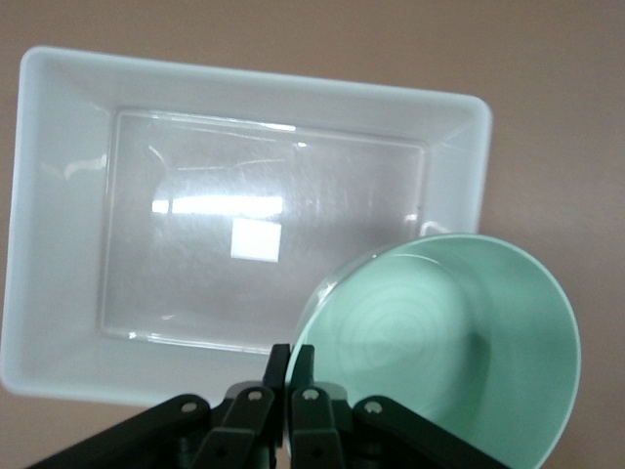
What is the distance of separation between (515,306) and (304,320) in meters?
0.098

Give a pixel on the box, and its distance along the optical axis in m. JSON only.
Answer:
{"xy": [59, 195], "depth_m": 0.292}

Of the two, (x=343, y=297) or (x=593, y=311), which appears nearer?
(x=343, y=297)

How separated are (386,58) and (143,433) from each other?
35.2 cm

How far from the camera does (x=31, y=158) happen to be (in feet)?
0.860

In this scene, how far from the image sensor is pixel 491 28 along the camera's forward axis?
0.350m

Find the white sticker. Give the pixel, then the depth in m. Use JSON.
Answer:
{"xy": [256, 239], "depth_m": 0.358}

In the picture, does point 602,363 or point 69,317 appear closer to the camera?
point 69,317

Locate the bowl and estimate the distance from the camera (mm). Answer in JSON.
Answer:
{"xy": [459, 342], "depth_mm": 197}

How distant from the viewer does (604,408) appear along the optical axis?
37.4 cm

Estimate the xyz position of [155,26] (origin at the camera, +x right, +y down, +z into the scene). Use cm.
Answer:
(-14.7, -19.5, 34.5)

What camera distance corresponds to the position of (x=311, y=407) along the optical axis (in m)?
0.111

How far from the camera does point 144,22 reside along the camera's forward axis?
34.5cm

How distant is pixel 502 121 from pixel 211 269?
30.9 centimetres

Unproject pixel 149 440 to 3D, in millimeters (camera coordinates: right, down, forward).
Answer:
(-42, 52, 96)

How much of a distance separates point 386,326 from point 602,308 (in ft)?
0.984

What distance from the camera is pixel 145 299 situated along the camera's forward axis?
0.360 m

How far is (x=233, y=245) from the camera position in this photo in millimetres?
358

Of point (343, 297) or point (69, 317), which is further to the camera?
point (69, 317)

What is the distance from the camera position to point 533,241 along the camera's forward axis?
1.192 ft
